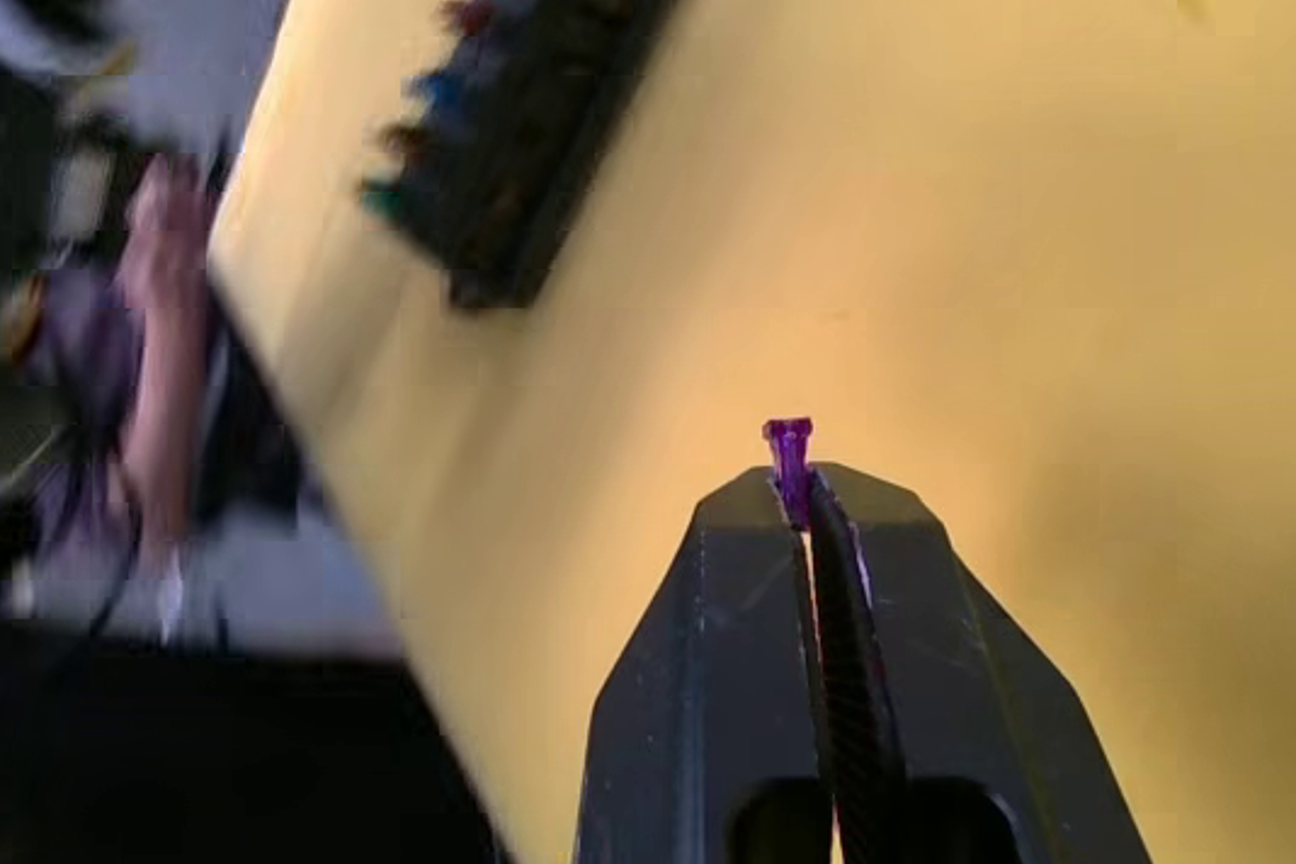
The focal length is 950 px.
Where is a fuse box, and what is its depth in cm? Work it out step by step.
Location: (530, 74)
Endpoints: (451, 48), (616, 125)
Size in pixels = √((616 - 451)² + (125 - 48)²) = 182 px
True size ≈ 4.1 cm
Distance from the camera = focal length × true size / size in pixels = 950 × 4.1 / 182 = 21.4 cm
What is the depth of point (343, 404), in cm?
32.8
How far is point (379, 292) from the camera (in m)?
0.324
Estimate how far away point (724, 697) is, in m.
0.061
